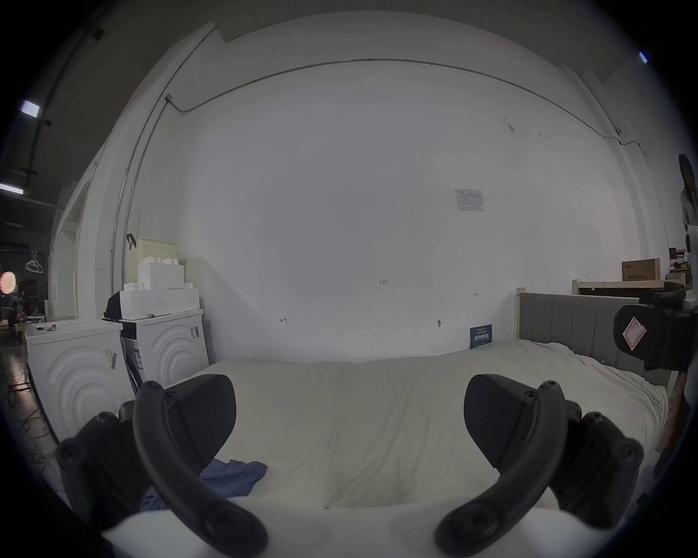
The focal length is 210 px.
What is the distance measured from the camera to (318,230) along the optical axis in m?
1.27

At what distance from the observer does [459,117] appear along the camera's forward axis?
3.948 ft

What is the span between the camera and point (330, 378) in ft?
3.04

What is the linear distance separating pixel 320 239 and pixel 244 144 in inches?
44.43

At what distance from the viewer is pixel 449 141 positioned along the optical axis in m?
1.21

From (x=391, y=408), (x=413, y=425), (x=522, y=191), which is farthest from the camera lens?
(x=522, y=191)

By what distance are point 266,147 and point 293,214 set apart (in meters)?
0.68

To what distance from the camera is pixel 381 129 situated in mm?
1255

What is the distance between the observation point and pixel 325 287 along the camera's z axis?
1.26m

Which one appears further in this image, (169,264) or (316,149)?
(316,149)

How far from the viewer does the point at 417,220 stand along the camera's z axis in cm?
122.3

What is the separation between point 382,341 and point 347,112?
1704 mm

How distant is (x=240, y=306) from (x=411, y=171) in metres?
1.49

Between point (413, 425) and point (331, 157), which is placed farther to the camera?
point (331, 157)

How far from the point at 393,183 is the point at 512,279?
105.9 centimetres

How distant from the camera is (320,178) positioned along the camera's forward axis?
4.207ft

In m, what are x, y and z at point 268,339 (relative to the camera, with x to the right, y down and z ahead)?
(-0.538, 0.393, 1.273)

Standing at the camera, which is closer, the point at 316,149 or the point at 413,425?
the point at 413,425

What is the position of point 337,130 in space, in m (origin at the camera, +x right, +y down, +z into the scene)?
(-0.087, -1.119, 1.284)

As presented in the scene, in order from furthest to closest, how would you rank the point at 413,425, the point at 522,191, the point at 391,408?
the point at 522,191 > the point at 391,408 > the point at 413,425

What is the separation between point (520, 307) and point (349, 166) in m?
1.49

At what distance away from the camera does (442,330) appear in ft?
3.90

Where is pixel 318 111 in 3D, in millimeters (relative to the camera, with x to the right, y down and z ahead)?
(-248, -1369, 1305)
